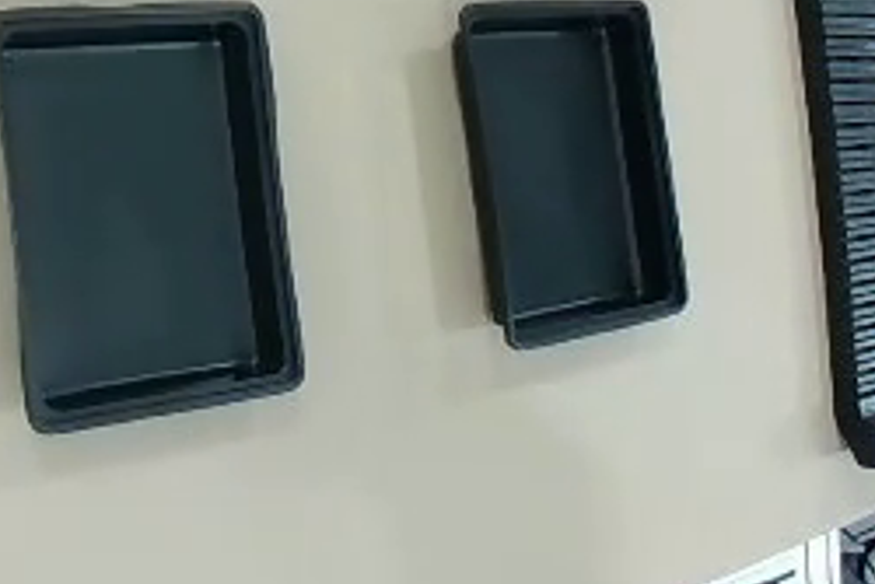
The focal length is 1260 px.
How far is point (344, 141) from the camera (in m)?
0.657
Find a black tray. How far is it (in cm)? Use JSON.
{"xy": [138, 113], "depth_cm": 59.9}
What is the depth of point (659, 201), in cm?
73.7
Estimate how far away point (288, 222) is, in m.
0.642
